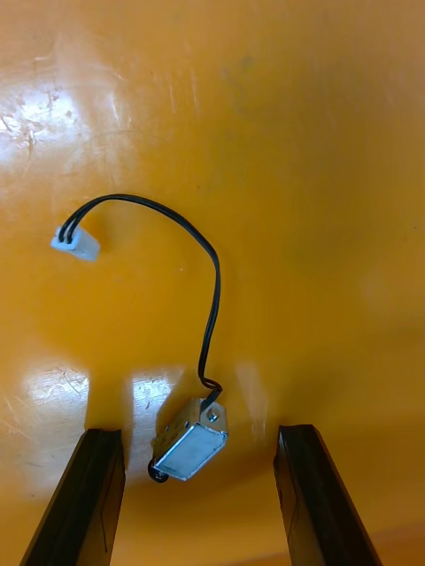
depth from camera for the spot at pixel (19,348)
8.6 cm
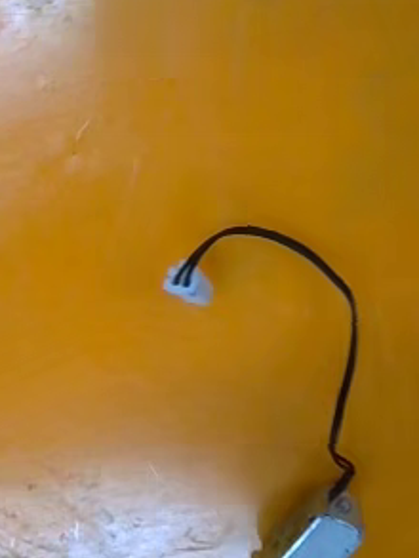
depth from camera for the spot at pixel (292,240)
13.0 cm
